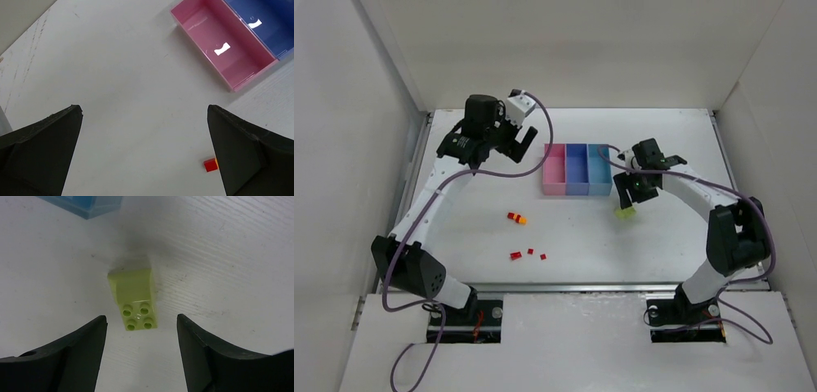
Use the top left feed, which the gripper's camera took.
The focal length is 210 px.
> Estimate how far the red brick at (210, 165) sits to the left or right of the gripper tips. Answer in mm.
Right: 108 millimeters
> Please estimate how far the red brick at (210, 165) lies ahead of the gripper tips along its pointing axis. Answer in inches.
1.7 inches
